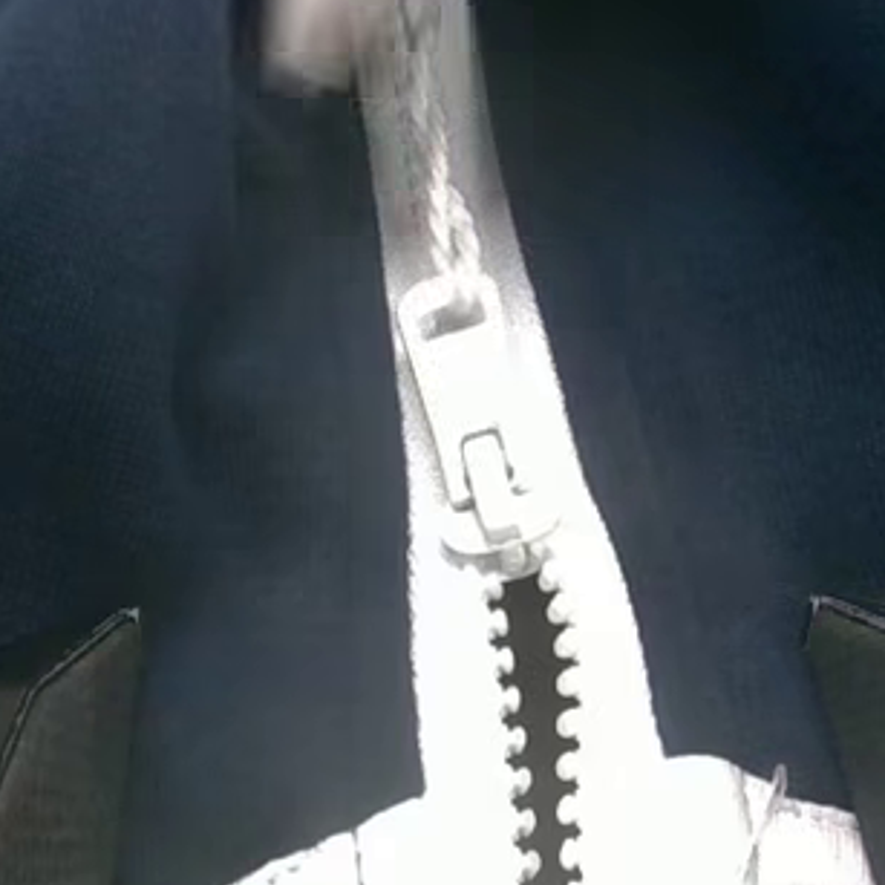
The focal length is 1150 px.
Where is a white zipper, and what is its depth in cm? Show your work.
Pixel: (517, 586)
Opposite edges: (412, 595), (618, 568)
Size in the image = sqrt((618 - 412)^2 + (595 - 568)^2) = 208 px
Actual size: about 1.9 cm
Distance = focal length * actual size / size in the image = 1150 * 1.9 / 208 = 10.5 cm
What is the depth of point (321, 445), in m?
0.11
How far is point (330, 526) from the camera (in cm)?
10.7
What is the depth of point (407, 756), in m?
0.10
